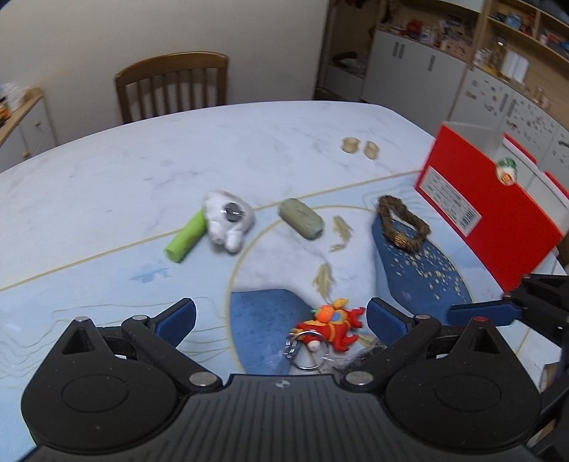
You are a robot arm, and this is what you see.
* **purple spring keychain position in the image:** Not found.
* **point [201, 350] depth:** 17.8 cm.
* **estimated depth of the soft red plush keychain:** 18.9 cm.
